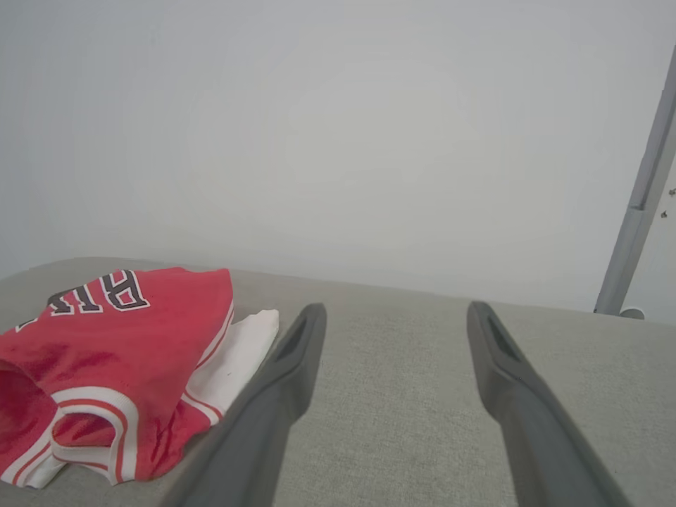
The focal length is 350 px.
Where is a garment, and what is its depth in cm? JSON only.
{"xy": [90, 389], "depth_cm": 20.5}
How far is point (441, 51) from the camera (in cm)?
49.6
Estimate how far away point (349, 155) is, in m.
0.586
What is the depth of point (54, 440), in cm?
21.1
